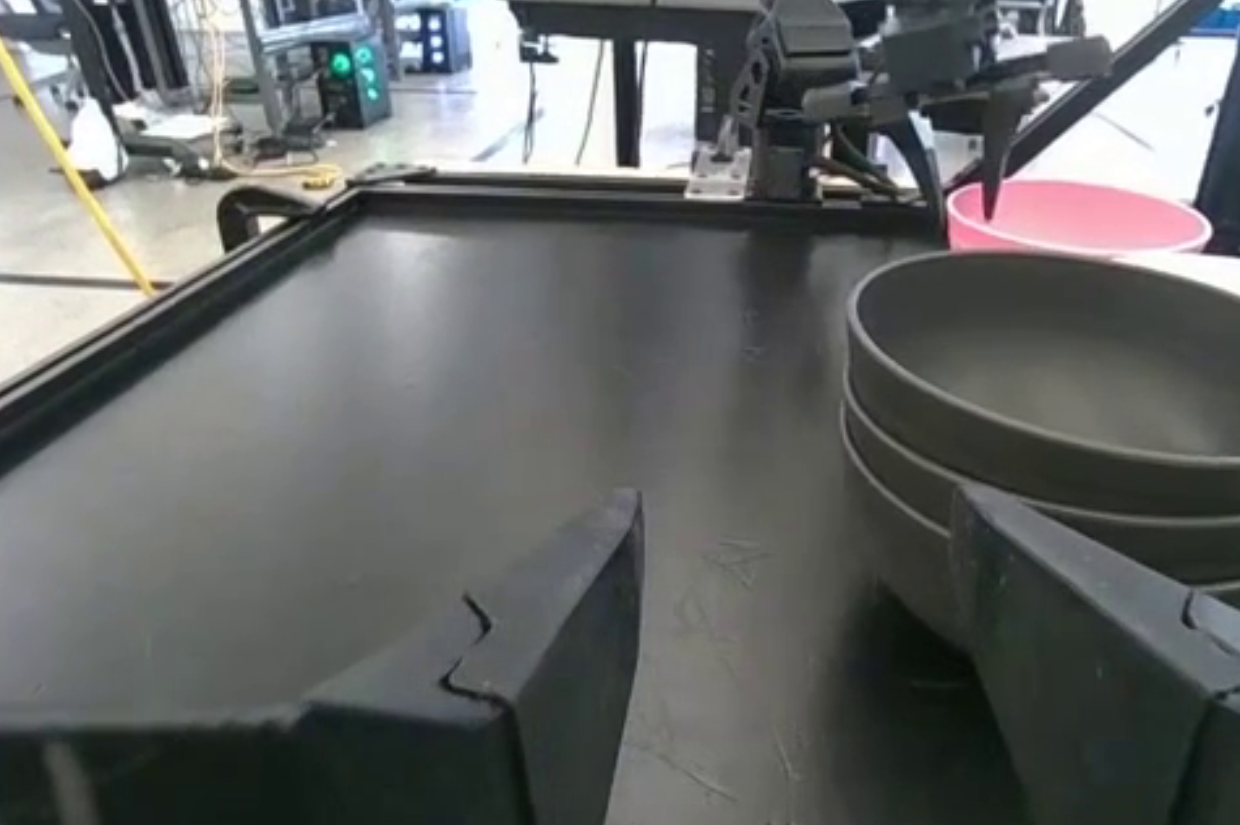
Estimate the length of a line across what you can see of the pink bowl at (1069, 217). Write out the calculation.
Actual size ≈ 15.1 cm
Opposite edges: (948, 211), (1208, 226)
Size in the image = sqrt((1208 - 948)^2 + (226 - 211)^2) = 260 px
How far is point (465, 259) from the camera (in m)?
0.630
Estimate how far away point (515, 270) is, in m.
0.616
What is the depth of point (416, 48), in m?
5.524
